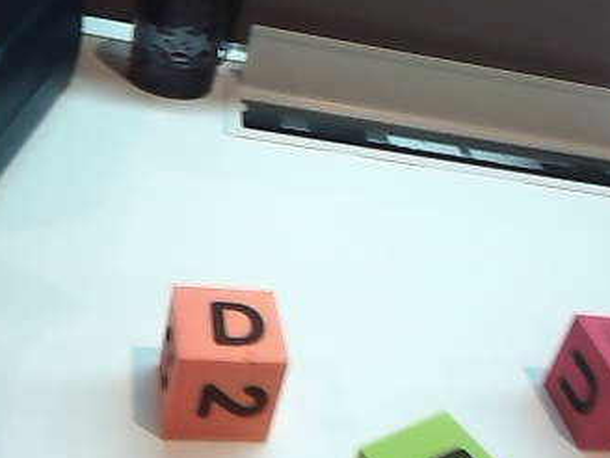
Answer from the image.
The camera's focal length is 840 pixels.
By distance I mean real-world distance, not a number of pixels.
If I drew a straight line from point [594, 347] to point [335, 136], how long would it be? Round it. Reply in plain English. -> The segment joining point [594, 347] and point [335, 136] has a length of 32 centimetres.
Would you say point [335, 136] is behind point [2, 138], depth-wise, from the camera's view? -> Yep.
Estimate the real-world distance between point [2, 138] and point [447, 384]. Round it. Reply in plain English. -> The vector from point [2, 138] to point [447, 384] has a length of 30 centimetres.
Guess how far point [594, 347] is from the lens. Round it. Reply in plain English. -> Point [594, 347] has a depth from the camera of 44 centimetres.
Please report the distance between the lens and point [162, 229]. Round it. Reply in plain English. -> The distance between the lens and point [162, 229] is 53 centimetres.
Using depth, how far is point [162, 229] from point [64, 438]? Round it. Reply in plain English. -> The distance of point [162, 229] from point [64, 438] is about 18 centimetres.
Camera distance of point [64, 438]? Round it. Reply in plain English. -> Seen from the camera, point [64, 438] lies at a depth of 38 centimetres.
